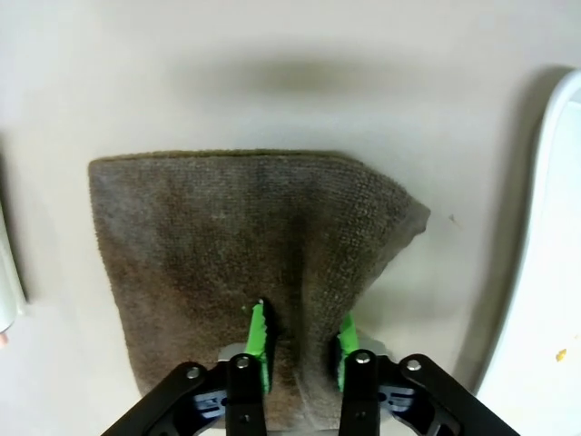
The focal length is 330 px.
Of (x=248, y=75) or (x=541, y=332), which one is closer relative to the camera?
(x=248, y=75)

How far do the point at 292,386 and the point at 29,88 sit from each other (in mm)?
221

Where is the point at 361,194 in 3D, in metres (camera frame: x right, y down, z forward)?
(0.028, -0.012, 0.130)

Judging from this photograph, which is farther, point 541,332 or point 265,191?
point 541,332

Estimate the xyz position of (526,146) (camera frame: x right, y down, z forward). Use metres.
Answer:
(0.117, -0.039, 0.133)

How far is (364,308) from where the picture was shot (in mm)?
162

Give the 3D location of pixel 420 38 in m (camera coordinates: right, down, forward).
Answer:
(0.057, -0.082, 0.122)

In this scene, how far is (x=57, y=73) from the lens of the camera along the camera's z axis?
0.129m

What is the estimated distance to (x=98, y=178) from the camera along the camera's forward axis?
5.46 inches

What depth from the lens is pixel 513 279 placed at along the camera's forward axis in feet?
0.504

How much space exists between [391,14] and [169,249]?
5.75 inches

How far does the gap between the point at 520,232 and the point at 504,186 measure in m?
0.028

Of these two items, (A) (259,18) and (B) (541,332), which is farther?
(B) (541,332)

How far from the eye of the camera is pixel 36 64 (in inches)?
5.00

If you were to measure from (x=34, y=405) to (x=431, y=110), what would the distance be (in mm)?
391

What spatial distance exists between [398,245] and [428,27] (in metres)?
0.100

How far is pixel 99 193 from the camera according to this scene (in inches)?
5.54

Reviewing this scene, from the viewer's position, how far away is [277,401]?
0.169m

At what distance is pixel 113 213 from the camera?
14.3 cm

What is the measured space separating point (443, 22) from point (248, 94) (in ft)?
0.312

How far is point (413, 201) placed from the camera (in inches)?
5.51
